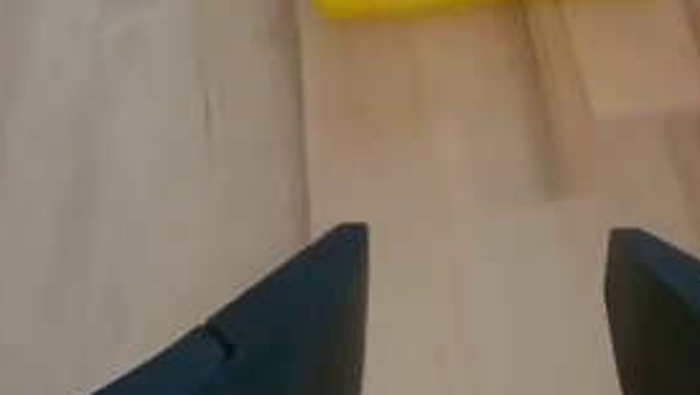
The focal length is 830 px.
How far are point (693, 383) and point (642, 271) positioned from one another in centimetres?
1.5

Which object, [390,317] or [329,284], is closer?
[329,284]

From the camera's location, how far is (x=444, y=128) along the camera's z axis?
0.263 m

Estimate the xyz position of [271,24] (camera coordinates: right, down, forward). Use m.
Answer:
(-0.027, -0.061, 0.289)

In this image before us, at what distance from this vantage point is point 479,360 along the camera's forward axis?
0.228 m

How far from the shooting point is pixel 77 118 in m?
0.277

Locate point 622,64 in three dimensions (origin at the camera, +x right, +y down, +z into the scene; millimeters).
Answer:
(92, -44, 269)

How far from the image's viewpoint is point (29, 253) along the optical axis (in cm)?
25.5

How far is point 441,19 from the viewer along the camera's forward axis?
0.931 feet

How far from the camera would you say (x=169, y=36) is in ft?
0.953

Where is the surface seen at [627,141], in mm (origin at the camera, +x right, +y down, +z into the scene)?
(88, -18, 255)

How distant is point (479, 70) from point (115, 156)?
120 mm

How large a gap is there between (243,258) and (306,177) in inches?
1.25

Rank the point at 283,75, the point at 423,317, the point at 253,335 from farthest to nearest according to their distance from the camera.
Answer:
the point at 283,75
the point at 423,317
the point at 253,335

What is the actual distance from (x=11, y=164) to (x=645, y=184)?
0.197 m

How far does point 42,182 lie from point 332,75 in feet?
0.317

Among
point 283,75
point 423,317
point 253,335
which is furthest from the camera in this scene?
point 283,75

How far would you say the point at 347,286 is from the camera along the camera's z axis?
89mm

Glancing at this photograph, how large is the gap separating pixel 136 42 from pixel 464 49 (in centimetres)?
11.3

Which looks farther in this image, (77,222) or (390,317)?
(77,222)

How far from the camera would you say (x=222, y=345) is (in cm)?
7.4

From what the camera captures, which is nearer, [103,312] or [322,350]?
[322,350]

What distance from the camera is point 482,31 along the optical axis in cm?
28.0
